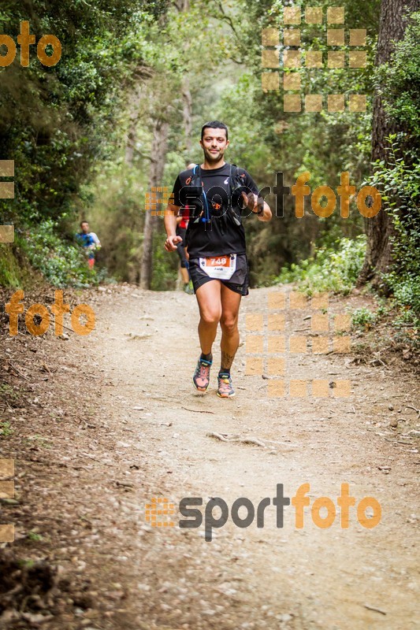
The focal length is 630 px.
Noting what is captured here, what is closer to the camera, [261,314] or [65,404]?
[65,404]

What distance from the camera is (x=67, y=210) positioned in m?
15.0

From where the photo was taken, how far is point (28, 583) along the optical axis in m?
2.61

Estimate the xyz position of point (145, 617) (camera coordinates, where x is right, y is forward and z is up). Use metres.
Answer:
(-0.27, 2.62, -1.26)

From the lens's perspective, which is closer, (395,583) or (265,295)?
(395,583)

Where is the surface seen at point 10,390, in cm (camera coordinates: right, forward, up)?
(-171, 539, -64)

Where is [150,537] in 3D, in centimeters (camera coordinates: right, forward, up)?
(-31, 324, -115)

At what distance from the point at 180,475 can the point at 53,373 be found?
8.60 ft

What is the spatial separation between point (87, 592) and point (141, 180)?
26.2 metres

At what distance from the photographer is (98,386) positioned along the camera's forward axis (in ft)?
21.0

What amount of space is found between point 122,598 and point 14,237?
9.23 meters

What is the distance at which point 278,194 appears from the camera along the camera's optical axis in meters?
23.8

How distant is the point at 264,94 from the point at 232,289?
15985 millimetres

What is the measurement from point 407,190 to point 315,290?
4667 mm

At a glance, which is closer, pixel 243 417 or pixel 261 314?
pixel 243 417

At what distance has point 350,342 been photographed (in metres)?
8.40

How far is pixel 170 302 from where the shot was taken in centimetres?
1392

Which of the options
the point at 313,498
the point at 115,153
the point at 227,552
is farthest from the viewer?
the point at 115,153

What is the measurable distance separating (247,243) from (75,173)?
1135 centimetres

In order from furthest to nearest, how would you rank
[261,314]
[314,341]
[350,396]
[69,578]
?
1. [261,314]
2. [314,341]
3. [350,396]
4. [69,578]

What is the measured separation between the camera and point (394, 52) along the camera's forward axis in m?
8.95

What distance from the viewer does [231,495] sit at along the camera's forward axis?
3914mm

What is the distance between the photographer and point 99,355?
26.4 ft
